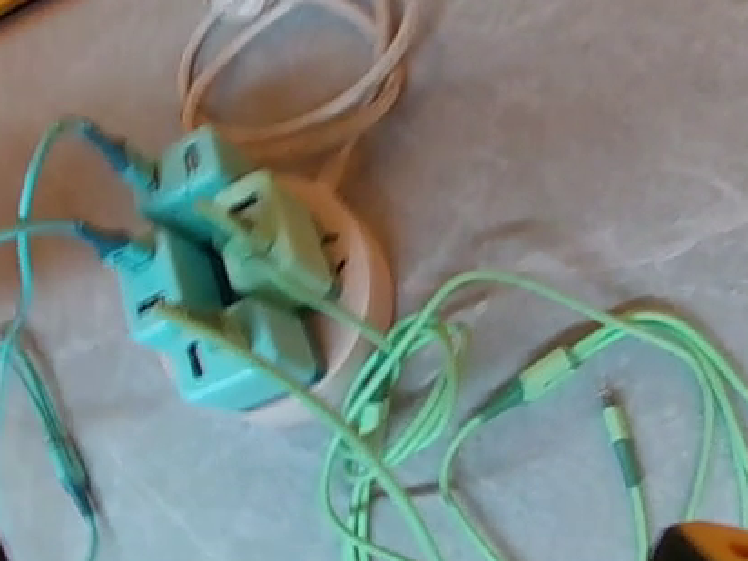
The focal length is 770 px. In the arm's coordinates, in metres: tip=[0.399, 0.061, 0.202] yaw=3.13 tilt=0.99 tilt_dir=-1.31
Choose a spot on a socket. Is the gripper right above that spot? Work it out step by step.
Socket: pixel (369, 276)
Where the gripper would land: (538, 523)
Gap right in the picture ≈ -0.056 m
Gap up in the picture ≈ 0.098 m
Picture right, in the arm's axes = (cos(yaw), sin(yaw)) = (cos(3.13), sin(3.13)) = (-1.000, 0.012)
Picture up, in the arm's axes = (-sin(yaw), cos(yaw)) = (-0.012, -1.000)
Move = gap right × picture right + gap up × picture up = -0.056 × (-1.000, 0.012) + 0.098 × (-0.012, -1.000) = (0.055, -0.099) m
Goal = tip + move = (0.399, 0.061) + (0.055, -0.099) = (0.454, -0.038) m
Distance to move = √(0.055² + (-0.099)²) = 0.113 m
Lined up (within 0.02 m)? 0.113 ≥ 0.02, so no
